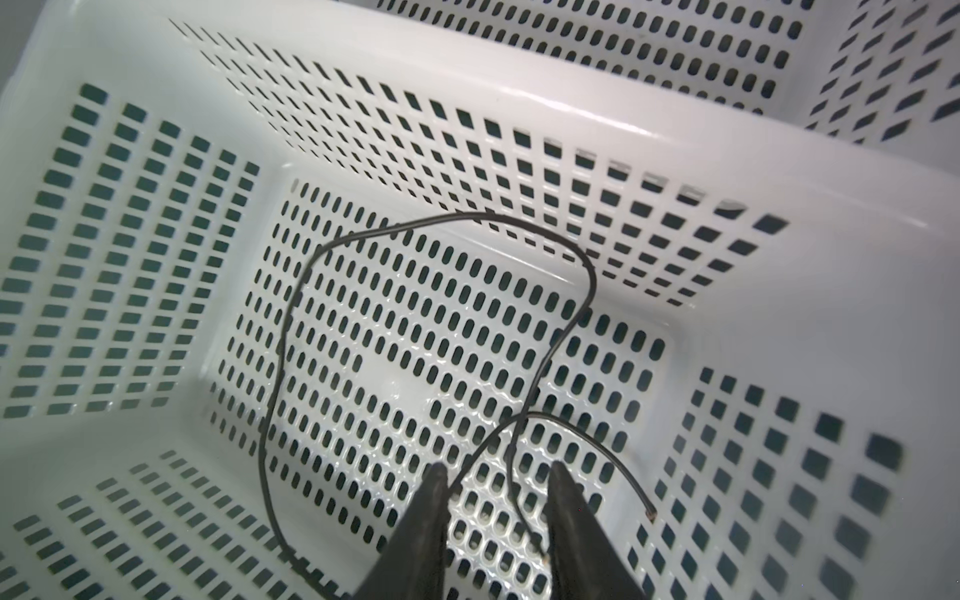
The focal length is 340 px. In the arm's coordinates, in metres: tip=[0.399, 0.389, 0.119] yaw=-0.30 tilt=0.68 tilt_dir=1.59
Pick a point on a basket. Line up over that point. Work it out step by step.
Basket: pixel (215, 134)
Spot straight below the gripper: (533, 420)
Offset right in the image: about -0.174 m
Offset up in the image: about 0.151 m
Image right, in the arm's axes = (cos(yaw), sin(yaw)) = (cos(-0.30), sin(-0.30)) = (0.955, -0.296)
Image up, in the arm's axes = (-sin(yaw), cos(yaw)) = (0.296, 0.955)
Move = offset right * image right + offset up * image up = -0.174 * (0.955, -0.296) + 0.151 * (0.296, 0.955) = (-0.121, 0.196) m
Goal = tip + move = (0.399, 0.389) + (-0.121, 0.196) = (0.278, 0.585) m
Distance to move = sqrt((-0.121)^2 + 0.196^2) = 0.230 m
Lined up already (within 0.02 m)? 0.230 >= 0.02, so no
